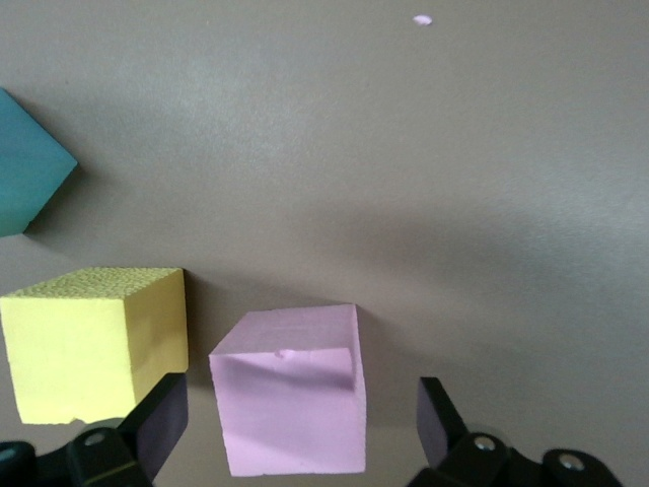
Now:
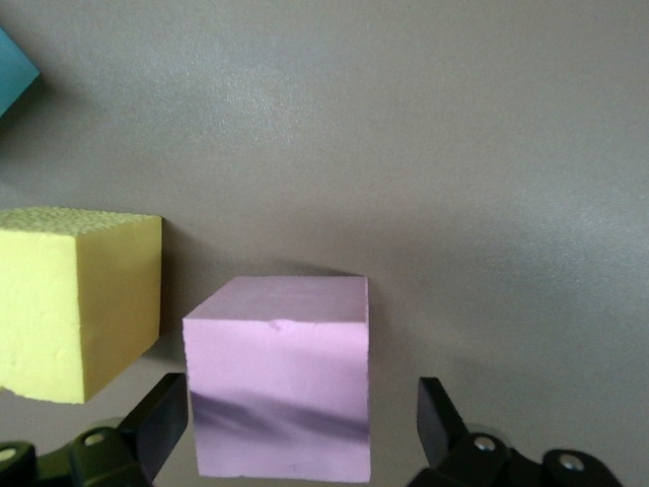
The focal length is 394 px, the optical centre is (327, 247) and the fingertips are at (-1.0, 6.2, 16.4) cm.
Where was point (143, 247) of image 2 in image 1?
[171, 296]
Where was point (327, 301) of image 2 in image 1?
[320, 330]
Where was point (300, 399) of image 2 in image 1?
[304, 410]
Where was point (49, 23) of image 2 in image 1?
[82, 123]
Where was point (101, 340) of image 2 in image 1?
[147, 375]
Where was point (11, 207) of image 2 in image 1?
[64, 272]
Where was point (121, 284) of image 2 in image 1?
[157, 329]
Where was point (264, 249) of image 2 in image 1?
[269, 286]
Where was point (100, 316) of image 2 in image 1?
[144, 356]
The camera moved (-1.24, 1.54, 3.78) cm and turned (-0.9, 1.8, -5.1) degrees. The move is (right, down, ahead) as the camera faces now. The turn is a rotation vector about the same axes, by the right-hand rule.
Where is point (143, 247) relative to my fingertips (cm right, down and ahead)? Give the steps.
Match in image 1: (171, 296)
Lens distortion: small
With the camera's turn undone = (171, 296) rotated by (0.9, -1.8, 5.1) degrees = (153, 276)
Disparity in y = 276 − 247 = 29 px
Pixels from centre = 276 − 247 = 29 px
Depth = (focal length × move down − pixels from centre × move ahead) / disparity = (394 × 1.54 − 29 × 3.78) / 29 = (606.76 − 109.62) / 29 = 497.14 / 29 = 17.1 cm
Right of the camera = (x − centre x) × depth / focal length = (143 − 327) × 17.1 / 394 = -8.0 cm
Down from the camera = (y − centre y) × depth / focal length = (247 − 247) × 17.1 / 394 = 0.0 cm
From the fingertips = (right, down, depth) − fingertips = (-8.0, 0.0, 17.1) − (-1.0, 6.2, 16.4) = (-7.0, -6.2, 0.7) cm
Between the fingers? no
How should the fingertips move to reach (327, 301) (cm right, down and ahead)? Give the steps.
Match in image 1: (320, 330)
Lens distortion: small
With the camera's turn undone = (320, 330) rotated by (0.9, -1.8, 5.1) degrees = (301, 322)
Disparity in x = 301 − 327 = -26 px
Pixels from centre = 301 − 327 = -26 px
Depth = (focal length × move right − pixels from centre × move ahead) / disparity = (394 × (-1.24) − (-26) × 3.78) / (-26) = (-488.56 − (-98.28)) / (-26) = -390.28 / (-26) = 15.0 cm
Right of the camera = (x − centre x) × depth / focal length = (327 − 327) × 15.0 / 394 = 0.0 cm
Down from the camera = (y − centre y) × depth / focal length = (301 − 247) × 15.0 / 394 = 2.1 cm
From the fingertips = (right, down, depth) − fingertips = (0.0, 2.1, 15.0) − (-1.0, 6.2, 16.4) = (1.0, -4.1, -1.4) cm
Between the fingers? no
